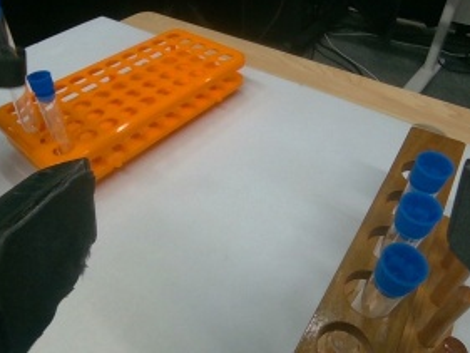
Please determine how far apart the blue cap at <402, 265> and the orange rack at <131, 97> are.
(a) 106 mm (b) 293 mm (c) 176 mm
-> b
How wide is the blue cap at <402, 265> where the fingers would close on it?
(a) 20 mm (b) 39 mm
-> a
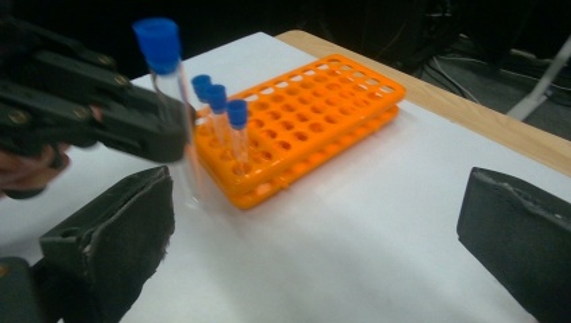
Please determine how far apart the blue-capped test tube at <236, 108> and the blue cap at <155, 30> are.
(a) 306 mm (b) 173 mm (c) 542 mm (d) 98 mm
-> d
